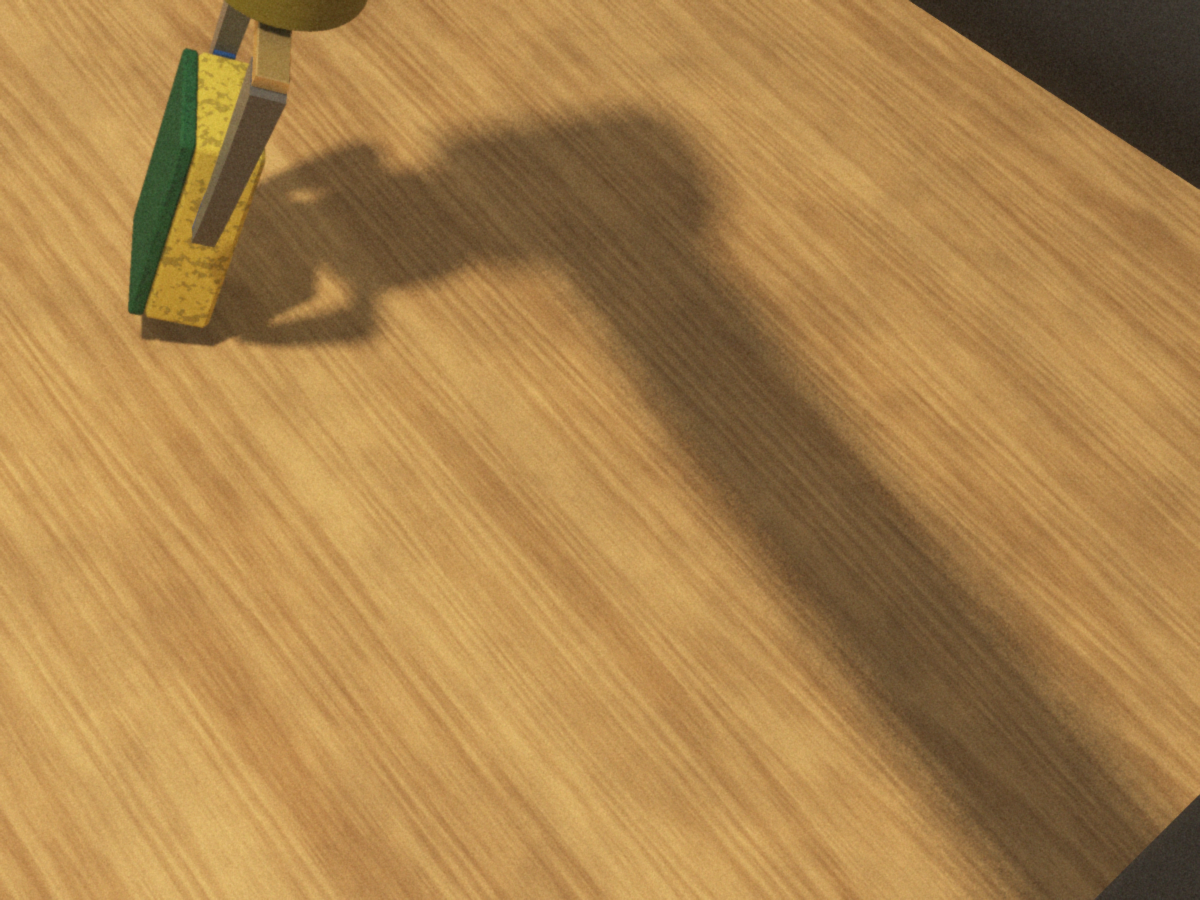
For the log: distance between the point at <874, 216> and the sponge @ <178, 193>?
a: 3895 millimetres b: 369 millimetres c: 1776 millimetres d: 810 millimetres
b
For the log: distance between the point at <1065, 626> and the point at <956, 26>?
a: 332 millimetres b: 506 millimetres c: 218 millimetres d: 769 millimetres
b
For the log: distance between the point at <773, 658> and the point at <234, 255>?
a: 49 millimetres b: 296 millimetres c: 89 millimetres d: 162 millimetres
b
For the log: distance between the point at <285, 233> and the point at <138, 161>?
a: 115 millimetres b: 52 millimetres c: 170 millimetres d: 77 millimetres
d
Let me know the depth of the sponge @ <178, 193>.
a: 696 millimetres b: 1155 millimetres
a
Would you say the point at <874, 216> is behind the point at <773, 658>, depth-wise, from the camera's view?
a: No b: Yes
b
